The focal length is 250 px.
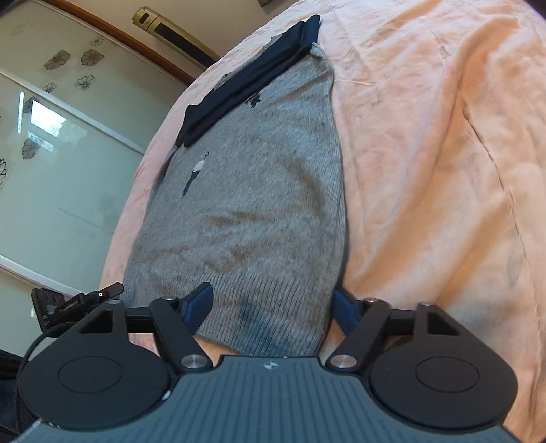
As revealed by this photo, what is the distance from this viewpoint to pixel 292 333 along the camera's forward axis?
15.0cm

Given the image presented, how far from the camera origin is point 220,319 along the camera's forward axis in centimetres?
19.8

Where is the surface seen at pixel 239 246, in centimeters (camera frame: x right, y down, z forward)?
(-2.6, 1.6, 21.7)

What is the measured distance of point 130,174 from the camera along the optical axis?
1.028 meters

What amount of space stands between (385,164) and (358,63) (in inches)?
5.56

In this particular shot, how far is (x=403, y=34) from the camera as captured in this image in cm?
17.5

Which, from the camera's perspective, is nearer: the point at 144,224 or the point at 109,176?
the point at 144,224

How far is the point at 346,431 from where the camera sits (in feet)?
0.113

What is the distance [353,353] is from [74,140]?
4.099 ft

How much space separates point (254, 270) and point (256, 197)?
0.240 feet

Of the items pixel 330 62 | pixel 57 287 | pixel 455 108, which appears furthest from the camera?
pixel 57 287

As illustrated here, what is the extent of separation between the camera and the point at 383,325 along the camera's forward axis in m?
0.075

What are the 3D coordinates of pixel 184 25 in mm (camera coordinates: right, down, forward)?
(-499, -1186, 1068)

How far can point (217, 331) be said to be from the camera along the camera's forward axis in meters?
0.196

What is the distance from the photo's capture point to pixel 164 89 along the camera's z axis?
4.474 ft

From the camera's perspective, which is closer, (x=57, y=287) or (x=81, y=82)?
(x=57, y=287)

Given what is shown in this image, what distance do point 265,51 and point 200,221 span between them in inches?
13.86

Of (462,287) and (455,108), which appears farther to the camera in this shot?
(455,108)

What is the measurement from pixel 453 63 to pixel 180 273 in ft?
1.067

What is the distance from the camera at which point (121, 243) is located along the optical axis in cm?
57.8

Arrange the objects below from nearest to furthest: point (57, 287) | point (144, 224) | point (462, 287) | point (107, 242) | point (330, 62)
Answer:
point (462, 287) → point (330, 62) → point (144, 224) → point (57, 287) → point (107, 242)

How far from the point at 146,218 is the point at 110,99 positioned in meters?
1.072

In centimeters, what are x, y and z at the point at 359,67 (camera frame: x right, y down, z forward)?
(9.0, -16.2, 20.7)
